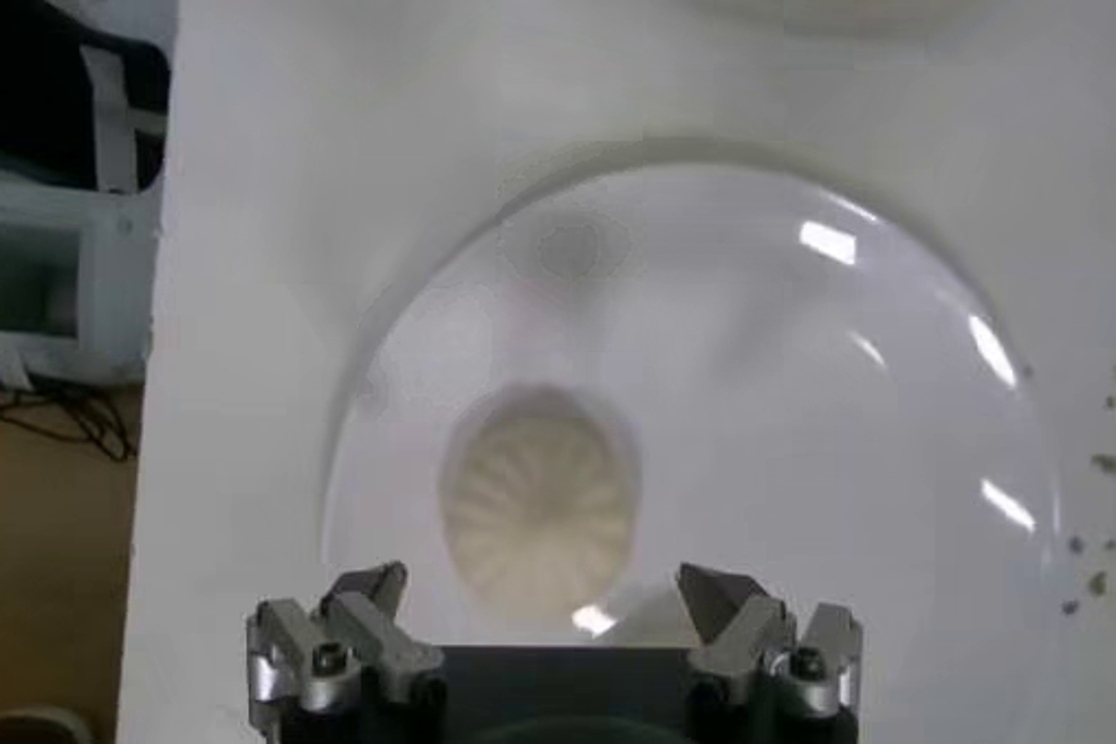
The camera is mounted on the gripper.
gripper aperture needed for the bun?
a) 7.9 cm
b) 15.2 cm
a
Give me the range from the camera to the bun.
a) 8.2 cm
b) 18.3 cm
c) 12.2 cm
d) 27.3 cm
d
